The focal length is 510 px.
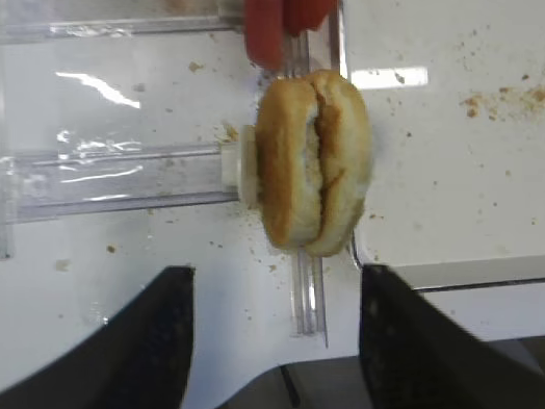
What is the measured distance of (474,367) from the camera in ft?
0.245

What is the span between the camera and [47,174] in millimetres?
290

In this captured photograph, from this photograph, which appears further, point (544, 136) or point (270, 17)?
point (544, 136)

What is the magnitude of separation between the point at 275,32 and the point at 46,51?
5.43 inches

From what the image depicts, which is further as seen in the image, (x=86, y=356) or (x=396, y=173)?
(x=396, y=173)

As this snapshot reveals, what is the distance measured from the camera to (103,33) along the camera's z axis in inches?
11.41

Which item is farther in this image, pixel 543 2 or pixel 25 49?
pixel 543 2

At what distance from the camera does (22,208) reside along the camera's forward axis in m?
0.289

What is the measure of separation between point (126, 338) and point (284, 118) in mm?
154

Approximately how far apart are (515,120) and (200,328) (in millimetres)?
226

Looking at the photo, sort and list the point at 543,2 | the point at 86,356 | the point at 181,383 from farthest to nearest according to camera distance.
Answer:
1. the point at 543,2
2. the point at 181,383
3. the point at 86,356

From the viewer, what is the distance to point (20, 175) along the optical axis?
28.9 centimetres

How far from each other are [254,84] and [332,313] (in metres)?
0.144

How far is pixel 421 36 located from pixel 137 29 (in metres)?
0.167

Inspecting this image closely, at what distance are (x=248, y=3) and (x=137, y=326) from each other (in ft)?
0.603

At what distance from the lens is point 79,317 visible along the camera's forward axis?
0.969 ft

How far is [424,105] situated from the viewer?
0.998 ft

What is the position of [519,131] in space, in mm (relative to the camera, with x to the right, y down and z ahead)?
(150, -44, 309)

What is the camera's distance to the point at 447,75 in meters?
0.305

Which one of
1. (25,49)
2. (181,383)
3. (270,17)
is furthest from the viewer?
(25,49)

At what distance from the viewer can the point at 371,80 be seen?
30.1 cm

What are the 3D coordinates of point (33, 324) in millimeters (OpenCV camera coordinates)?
(-135, 67, 293)

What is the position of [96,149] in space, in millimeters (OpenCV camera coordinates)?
(-101, -32, 292)
